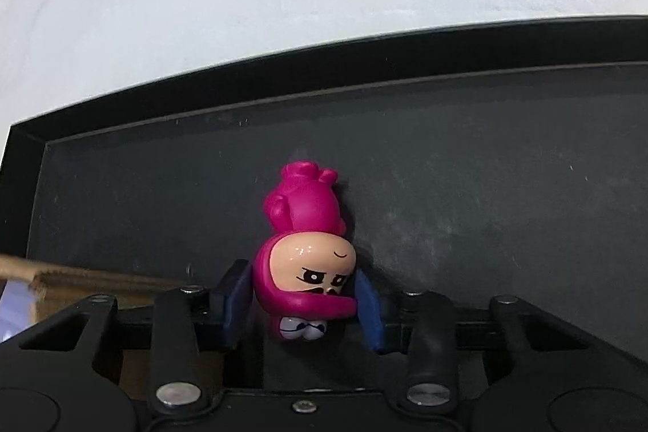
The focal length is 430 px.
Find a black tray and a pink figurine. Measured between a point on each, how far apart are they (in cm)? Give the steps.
Black tray: pixel (570, 165), depth ≈ 14.9 cm
Pink figurine: pixel (303, 267), depth ≈ 12.9 cm
Offset across the image ≈ 11.3 cm
Depth offset = 14.9 - 12.9 = 2.0 cm
Distance = √(offset across the image² + depth offset²) = √(11.3² + 2.0²) = 11.5 cm
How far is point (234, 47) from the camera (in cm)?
24.8
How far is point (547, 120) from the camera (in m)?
0.158
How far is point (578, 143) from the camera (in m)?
0.150
